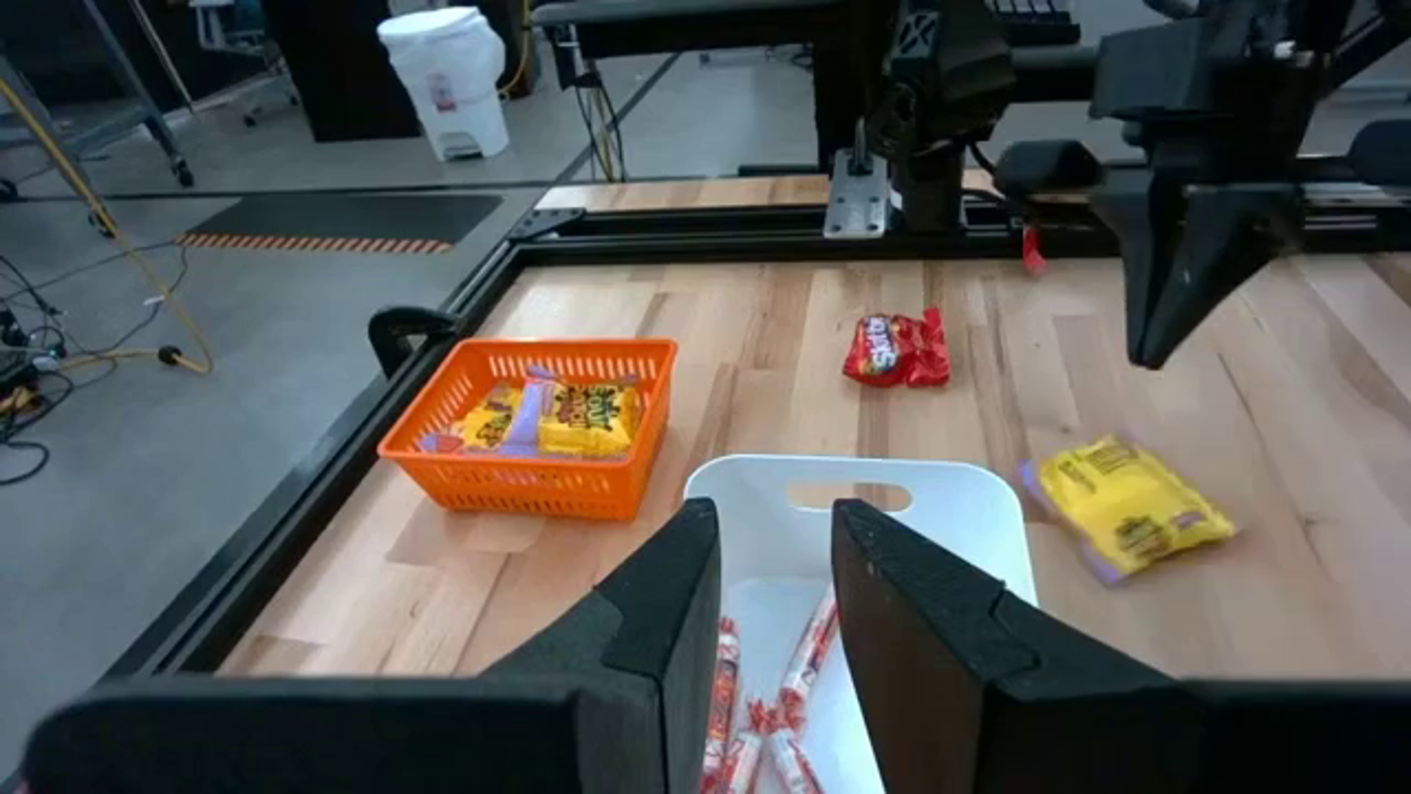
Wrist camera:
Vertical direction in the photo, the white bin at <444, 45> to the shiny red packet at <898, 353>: down.
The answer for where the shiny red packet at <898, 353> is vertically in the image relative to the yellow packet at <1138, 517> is up.
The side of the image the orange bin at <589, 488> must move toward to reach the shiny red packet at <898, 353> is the right.
